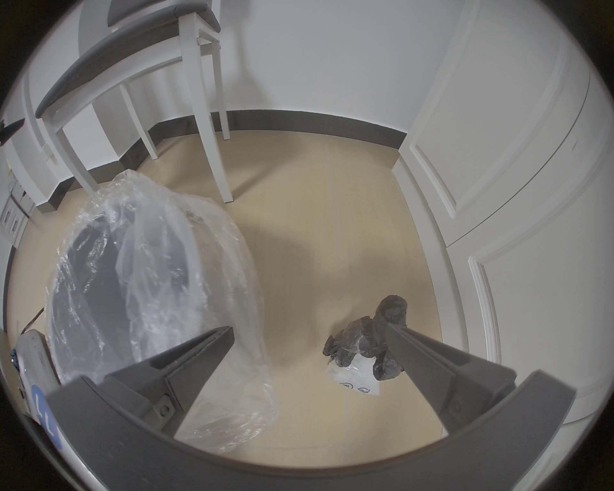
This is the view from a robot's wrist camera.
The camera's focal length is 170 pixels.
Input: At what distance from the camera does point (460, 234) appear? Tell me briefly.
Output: I'd say 28.5 centimetres.
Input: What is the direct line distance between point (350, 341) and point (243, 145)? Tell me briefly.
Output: Just about 70.1 centimetres.
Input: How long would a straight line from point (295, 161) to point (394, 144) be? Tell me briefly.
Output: It's about 53.0 centimetres.
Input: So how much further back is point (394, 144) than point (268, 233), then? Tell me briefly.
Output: Just about 28.5 centimetres.
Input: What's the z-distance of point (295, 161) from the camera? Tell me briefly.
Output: About 53.4 centimetres from the camera.
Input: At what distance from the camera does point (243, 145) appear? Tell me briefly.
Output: It's 55.8 centimetres away.
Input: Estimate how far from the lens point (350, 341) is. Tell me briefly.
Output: Looks like 21.6 centimetres.
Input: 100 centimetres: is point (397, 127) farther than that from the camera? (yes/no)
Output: no
